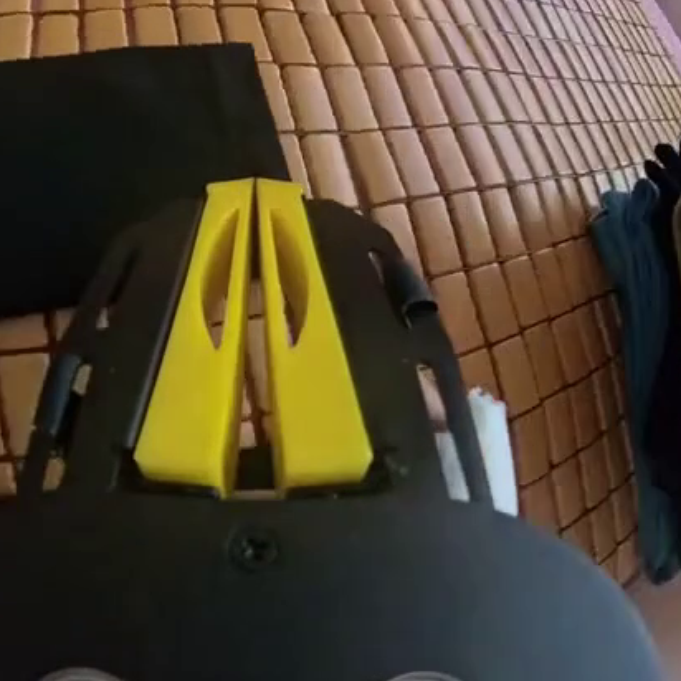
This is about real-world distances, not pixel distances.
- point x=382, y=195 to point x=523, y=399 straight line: 144 millimetres
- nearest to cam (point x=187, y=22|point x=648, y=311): point x=187, y=22
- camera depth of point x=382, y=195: 242 millimetres
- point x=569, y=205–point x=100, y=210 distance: 303 millimetres
